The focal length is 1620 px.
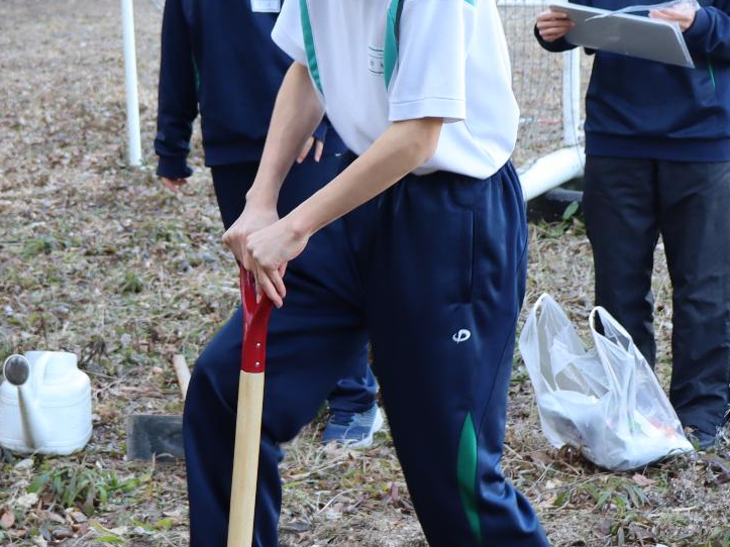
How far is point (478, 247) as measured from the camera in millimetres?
2940

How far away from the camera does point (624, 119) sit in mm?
4846

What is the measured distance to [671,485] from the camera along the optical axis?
183 inches

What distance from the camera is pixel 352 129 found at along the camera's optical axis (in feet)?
9.72

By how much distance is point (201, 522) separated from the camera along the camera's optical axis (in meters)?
3.20

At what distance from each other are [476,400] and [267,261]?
47cm

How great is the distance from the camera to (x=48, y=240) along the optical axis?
8.05 meters

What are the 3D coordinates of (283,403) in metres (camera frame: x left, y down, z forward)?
(0.16, 0.25, 3.09)

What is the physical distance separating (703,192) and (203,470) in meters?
2.22

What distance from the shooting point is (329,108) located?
300 centimetres

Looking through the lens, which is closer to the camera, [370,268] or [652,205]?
[370,268]

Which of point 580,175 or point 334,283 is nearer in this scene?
point 334,283

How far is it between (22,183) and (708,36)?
19.8ft

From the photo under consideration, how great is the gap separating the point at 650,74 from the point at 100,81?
409 inches

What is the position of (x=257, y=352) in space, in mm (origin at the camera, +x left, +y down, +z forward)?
(199, 147, 2993)

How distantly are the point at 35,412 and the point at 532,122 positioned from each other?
5.05 m

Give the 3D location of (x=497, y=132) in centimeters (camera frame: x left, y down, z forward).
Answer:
(-24, -25, 294)

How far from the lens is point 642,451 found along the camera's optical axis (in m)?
4.71

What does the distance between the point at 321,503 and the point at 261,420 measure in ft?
5.57

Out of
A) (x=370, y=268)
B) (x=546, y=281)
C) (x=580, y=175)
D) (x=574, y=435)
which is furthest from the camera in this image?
(x=580, y=175)

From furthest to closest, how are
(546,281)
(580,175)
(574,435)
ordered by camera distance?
(580,175) → (546,281) → (574,435)

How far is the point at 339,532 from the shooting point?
4464mm
